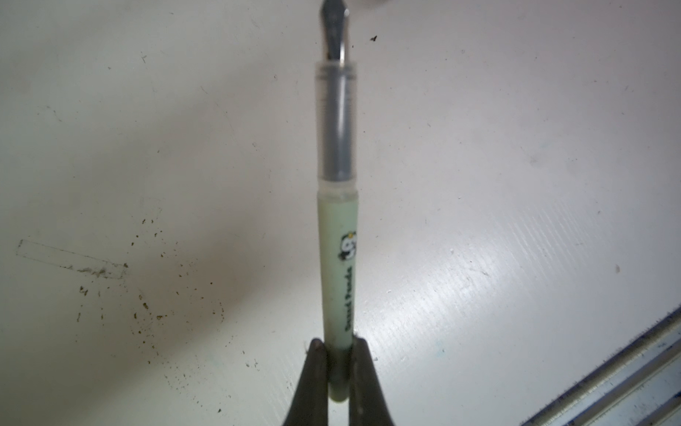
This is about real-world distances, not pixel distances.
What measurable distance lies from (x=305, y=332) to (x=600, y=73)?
0.30 metres

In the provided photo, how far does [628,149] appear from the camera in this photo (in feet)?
0.65

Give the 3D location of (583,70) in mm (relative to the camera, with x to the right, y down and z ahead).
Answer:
(198, -109, 201)

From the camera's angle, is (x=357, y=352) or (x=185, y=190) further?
(x=185, y=190)

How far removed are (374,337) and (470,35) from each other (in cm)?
23.8

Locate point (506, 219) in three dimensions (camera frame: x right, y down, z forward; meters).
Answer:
(0.131, 0.004, 0.194)

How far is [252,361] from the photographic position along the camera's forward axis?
186 mm

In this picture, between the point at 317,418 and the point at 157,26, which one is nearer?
the point at 317,418

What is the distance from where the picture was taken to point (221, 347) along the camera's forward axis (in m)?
0.19

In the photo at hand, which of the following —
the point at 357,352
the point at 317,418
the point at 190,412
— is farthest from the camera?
the point at 190,412

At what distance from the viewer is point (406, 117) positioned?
19.7 centimetres

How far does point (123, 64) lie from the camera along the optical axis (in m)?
0.20

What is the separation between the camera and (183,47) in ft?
0.65

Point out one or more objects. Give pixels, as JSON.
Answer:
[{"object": "green pen", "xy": [337, 259]}]

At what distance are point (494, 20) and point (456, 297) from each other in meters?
0.21

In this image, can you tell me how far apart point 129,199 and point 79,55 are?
11.8 centimetres

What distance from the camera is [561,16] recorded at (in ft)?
0.66

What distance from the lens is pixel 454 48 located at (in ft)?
0.66
